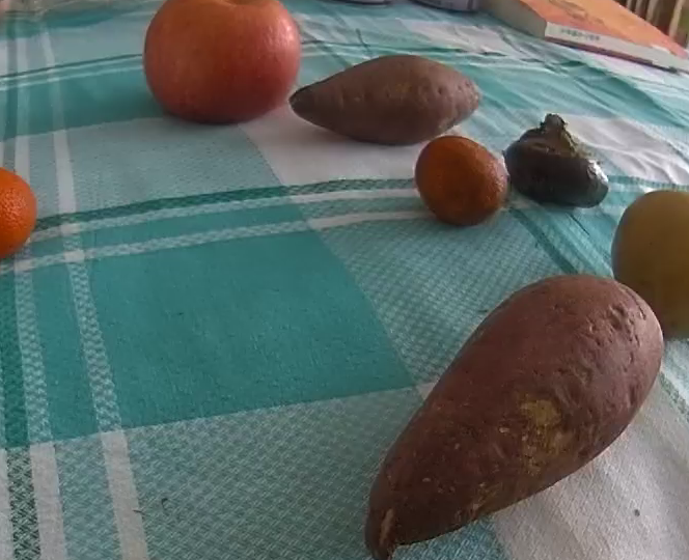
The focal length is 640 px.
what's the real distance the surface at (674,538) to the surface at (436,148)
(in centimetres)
14.2 cm
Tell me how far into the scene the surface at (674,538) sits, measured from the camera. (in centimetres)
13.6 cm
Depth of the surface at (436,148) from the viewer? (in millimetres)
218 mm
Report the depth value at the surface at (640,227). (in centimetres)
19.3 cm
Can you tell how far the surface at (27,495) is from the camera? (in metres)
0.118 m
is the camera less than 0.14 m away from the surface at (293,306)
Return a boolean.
False
